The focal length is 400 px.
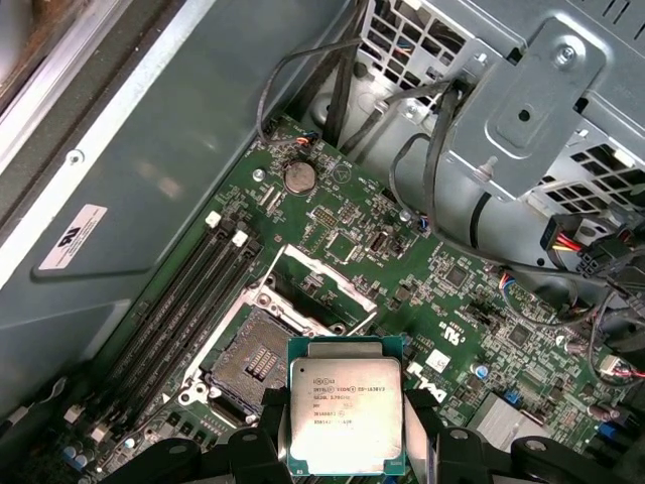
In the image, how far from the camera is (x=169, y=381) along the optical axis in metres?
0.26

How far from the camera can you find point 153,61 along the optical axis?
0.378ft

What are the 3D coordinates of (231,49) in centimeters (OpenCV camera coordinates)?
(-3.8, -8.3, 16.6)

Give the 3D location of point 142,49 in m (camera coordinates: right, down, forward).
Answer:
(-0.052, -0.058, 0.115)

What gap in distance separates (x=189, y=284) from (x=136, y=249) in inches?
2.08

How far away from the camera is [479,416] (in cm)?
26.0

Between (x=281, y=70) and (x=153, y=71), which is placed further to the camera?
(x=281, y=70)

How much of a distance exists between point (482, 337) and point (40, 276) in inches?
9.80

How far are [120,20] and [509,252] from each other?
263 millimetres

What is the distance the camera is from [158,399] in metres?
0.26

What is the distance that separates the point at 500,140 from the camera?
7.31 inches

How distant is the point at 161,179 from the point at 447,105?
0.473 ft

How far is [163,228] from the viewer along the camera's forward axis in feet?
0.76

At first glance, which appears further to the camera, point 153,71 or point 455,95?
point 455,95

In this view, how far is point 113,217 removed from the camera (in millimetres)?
169

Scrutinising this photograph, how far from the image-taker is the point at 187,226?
26.0 cm

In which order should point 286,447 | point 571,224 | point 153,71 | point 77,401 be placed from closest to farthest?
point 153,71
point 286,447
point 571,224
point 77,401

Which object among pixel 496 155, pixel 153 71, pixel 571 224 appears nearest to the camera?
pixel 153 71

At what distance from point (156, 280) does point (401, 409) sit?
0.600ft

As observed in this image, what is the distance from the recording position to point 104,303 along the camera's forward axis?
0.729 feet

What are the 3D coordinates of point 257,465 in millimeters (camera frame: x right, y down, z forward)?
(-16, 52, 94)

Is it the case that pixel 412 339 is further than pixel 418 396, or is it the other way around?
pixel 412 339

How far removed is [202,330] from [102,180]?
14.0 cm
